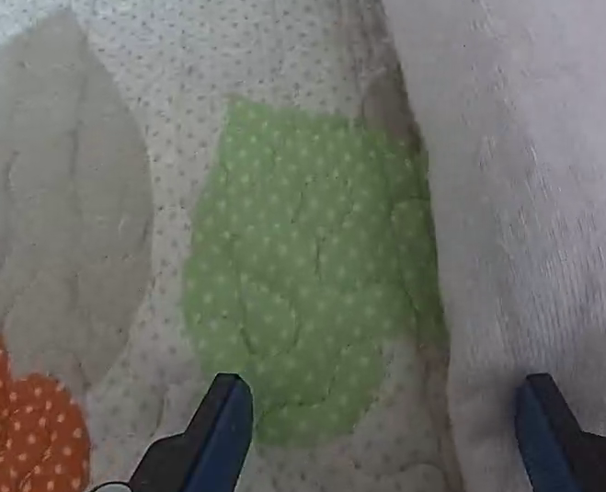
the spot at pixel (375, 34) depth estimate: 0.18 metres.
less depth (the spot at pixel (337, 423) vs the spot at pixel (35, 154)): The spot at pixel (337, 423).
camera range to the spot at pixel (54, 463): 0.13 metres.
the spot at pixel (591, 198) camera depth: 0.11 metres.
distance from camera to the spot at pixel (265, 197): 0.16 metres.
